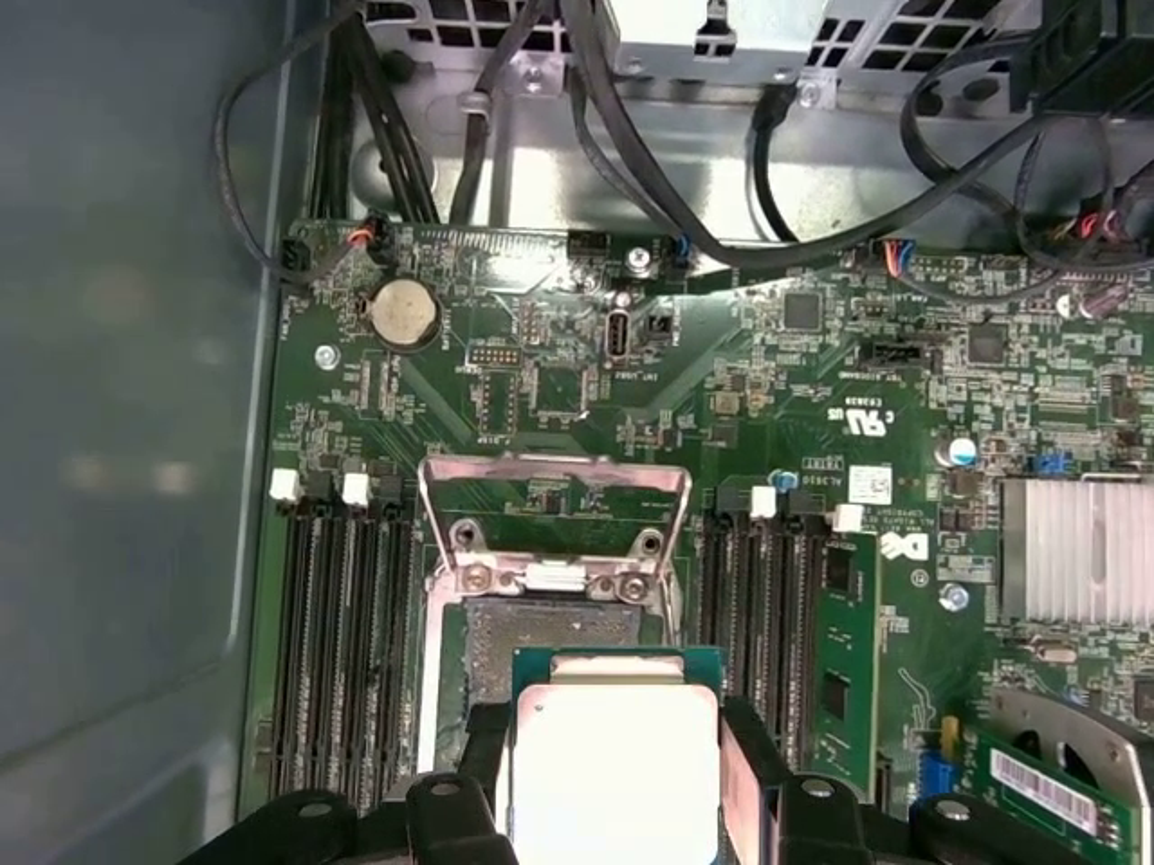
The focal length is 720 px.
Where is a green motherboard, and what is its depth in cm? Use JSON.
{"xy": [848, 418], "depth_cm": 21.9}
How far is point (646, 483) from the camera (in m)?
0.215
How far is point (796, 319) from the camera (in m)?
0.222
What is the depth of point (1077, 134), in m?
0.222
